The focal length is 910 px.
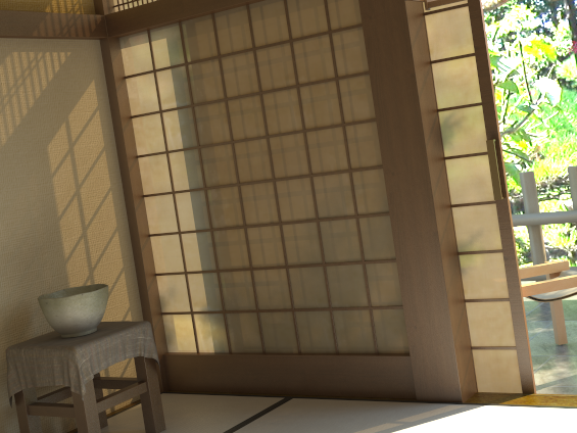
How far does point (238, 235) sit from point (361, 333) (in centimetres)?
95

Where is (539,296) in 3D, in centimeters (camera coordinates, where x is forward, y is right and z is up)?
(525, 147, -47)

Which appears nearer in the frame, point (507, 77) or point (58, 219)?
point (58, 219)

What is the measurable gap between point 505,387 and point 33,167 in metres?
2.84

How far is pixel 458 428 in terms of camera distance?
4200 millimetres

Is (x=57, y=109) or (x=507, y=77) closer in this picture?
(x=57, y=109)

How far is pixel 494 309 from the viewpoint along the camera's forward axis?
4615 mm

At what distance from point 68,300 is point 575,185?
4041mm

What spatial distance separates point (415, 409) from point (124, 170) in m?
2.35

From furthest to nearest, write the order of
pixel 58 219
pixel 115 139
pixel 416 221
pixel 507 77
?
pixel 507 77, pixel 115 139, pixel 58 219, pixel 416 221

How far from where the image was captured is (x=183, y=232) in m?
5.58

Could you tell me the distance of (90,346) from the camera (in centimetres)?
453

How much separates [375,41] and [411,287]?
4.17ft

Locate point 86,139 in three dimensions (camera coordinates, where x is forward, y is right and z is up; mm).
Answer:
(5486, -1211, 465)

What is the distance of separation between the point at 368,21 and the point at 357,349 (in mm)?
1775

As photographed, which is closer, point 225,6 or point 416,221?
point 416,221

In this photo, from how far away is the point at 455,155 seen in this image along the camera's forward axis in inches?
181

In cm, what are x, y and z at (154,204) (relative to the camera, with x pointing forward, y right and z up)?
(569, -83, 8)

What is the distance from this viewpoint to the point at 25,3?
518 cm

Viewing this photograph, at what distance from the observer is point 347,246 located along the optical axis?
4.93m

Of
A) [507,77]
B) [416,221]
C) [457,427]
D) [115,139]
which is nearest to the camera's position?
[457,427]

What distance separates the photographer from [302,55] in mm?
4910

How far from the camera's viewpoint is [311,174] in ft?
16.4
